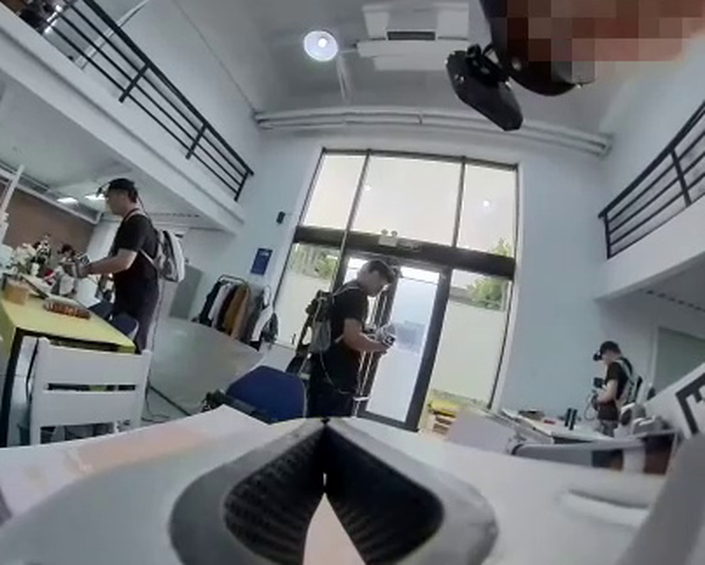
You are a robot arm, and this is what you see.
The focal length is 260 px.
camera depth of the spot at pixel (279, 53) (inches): 161.2
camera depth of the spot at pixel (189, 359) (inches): 104.2
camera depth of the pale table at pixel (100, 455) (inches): 12.0
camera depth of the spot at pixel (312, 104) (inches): 183.0
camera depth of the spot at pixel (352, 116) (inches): 165.4
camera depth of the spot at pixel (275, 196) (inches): 177.9
